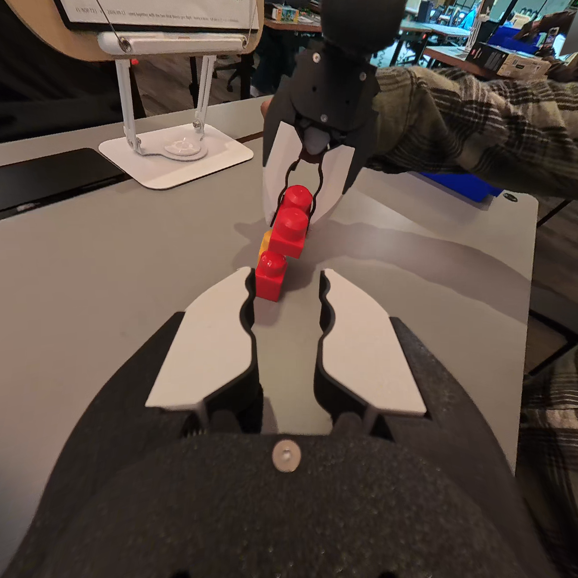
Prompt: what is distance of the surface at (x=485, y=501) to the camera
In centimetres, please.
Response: about 4.7 centimetres

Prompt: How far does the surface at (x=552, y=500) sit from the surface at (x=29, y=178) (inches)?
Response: about 29.1 inches

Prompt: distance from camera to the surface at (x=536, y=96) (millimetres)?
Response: about 257 millimetres

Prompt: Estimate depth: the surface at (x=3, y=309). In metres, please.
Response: about 0.225 metres

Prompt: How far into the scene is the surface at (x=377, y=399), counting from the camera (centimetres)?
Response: about 6.4 centimetres

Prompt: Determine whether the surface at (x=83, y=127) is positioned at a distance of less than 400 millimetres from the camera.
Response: no

